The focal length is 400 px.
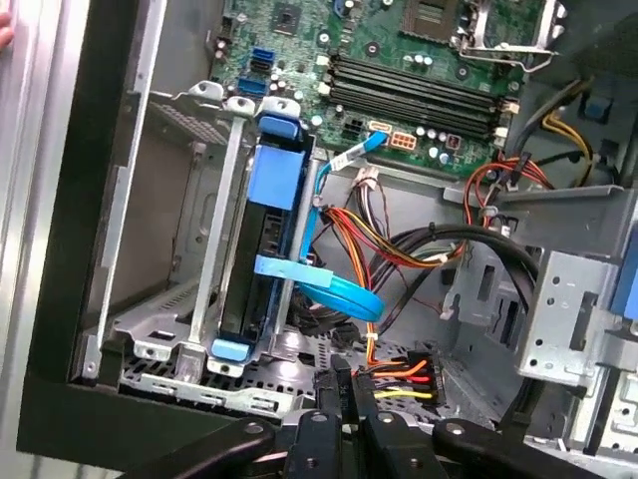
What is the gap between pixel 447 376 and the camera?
10.45 inches

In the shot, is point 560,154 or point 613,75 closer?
point 613,75

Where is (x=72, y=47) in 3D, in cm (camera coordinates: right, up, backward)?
(-20.6, 16.4, -32.5)

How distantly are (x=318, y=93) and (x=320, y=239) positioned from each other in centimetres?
11.7

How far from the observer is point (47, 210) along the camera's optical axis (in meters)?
0.334

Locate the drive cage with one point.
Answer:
(189, 299)

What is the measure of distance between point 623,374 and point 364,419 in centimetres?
15.1

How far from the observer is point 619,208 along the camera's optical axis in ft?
0.623

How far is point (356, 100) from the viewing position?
1.021ft

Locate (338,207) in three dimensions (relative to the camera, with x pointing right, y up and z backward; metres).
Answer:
(0.016, 0.031, -0.332)

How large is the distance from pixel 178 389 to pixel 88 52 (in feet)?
0.483

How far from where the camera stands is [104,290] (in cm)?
17.3

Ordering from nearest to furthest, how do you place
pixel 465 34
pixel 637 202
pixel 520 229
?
pixel 637 202
pixel 520 229
pixel 465 34

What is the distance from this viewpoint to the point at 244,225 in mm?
186

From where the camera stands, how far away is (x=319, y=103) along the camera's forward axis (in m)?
0.315

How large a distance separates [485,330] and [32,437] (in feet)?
0.920

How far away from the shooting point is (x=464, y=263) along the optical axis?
11.32 inches

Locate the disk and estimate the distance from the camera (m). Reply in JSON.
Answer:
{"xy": [279, 180], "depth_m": 0.181}

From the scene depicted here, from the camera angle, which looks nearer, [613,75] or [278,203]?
[278,203]
